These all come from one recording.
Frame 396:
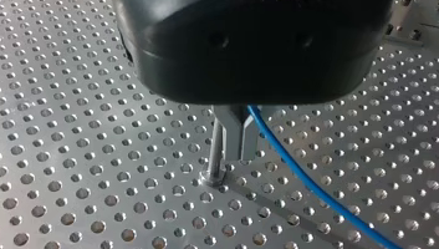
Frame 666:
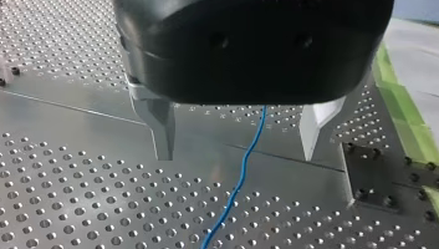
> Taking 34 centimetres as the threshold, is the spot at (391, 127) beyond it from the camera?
yep
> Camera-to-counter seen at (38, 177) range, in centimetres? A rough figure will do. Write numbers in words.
thirty-four centimetres
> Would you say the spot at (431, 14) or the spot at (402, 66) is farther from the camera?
the spot at (431, 14)
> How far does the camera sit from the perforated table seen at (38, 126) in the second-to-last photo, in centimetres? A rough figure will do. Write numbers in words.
twenty-nine centimetres
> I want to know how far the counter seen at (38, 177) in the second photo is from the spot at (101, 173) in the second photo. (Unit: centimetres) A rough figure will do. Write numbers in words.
six centimetres
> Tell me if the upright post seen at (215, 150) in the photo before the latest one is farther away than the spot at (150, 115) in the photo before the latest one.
nope
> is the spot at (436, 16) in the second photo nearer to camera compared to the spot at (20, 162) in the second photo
nope
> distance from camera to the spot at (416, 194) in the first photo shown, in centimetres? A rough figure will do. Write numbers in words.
twenty-eight centimetres
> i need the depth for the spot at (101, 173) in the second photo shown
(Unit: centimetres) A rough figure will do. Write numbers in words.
thirty-six centimetres
